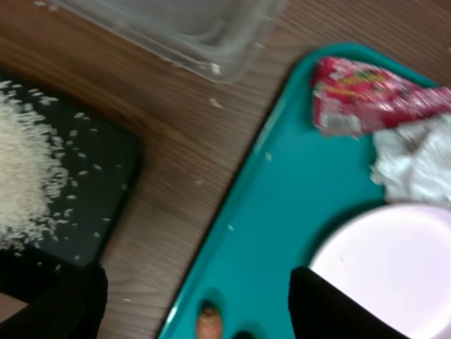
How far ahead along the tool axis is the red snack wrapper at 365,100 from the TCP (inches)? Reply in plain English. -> Along the gripper's pointing direction, the red snack wrapper at 365,100 lies ahead of the fingertips by 7.4 inches.
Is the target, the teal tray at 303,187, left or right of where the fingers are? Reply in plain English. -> For alignment with the teal tray at 303,187, the direction of travel is right.
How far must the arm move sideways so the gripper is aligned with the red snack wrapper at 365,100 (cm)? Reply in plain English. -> Lining my fingers up with the red snack wrapper at 365,100 takes a sideways move of 14.3 centimetres to the right.
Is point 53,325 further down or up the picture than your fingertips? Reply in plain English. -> Point 53,325 is further down in the picture.
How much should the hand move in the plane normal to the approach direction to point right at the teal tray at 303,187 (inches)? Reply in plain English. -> In the gripper's frame, pointing the fingers straight at the teal tray at 303,187 calls for a shift of 4.0 inches to the right and 2.9 inches down.
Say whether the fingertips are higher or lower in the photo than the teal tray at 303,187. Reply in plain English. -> In the photo, the fingertips appear lower than the teal tray at 303,187.
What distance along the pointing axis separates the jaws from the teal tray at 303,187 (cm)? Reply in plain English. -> Projected onto the approach axis, the distance from the fingertips to the teal tray at 303,187 comes to 18.7 centimetres.
